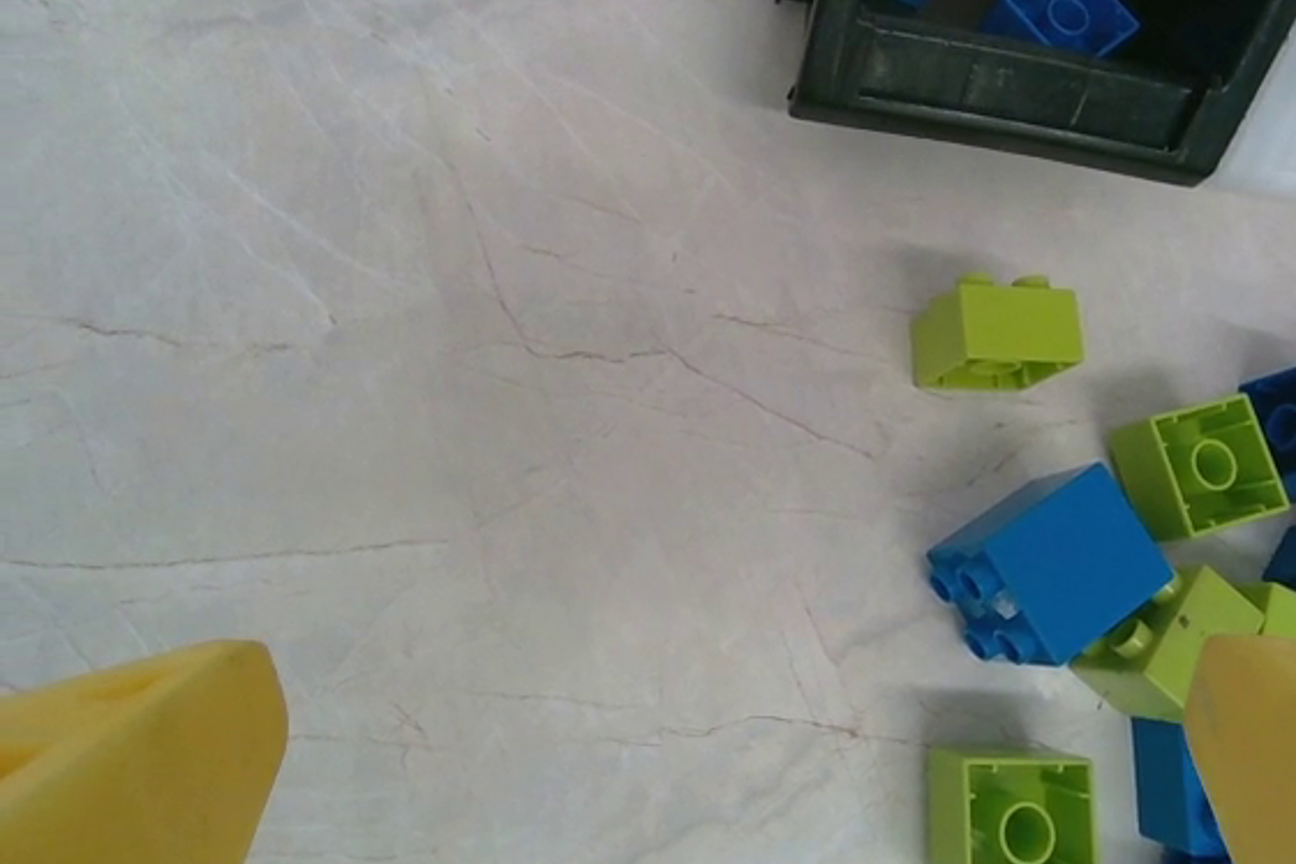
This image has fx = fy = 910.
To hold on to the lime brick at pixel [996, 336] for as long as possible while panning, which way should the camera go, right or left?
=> right
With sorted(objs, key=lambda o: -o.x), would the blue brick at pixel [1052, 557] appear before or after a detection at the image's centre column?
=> before
